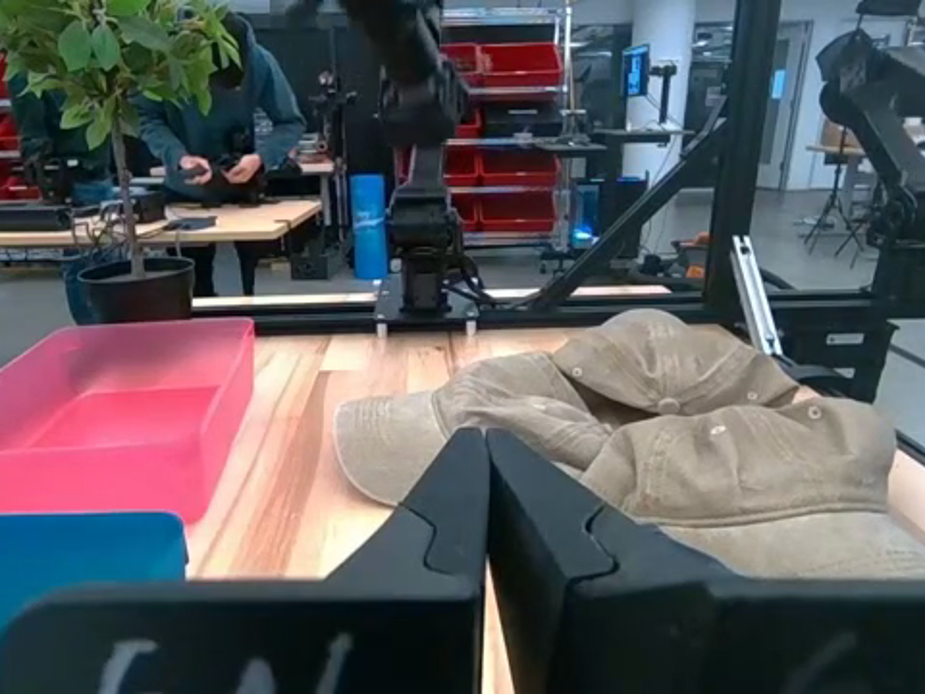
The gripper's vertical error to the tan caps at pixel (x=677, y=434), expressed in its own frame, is 5.3 inches down.
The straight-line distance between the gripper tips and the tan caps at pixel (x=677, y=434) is 13.2 inches.
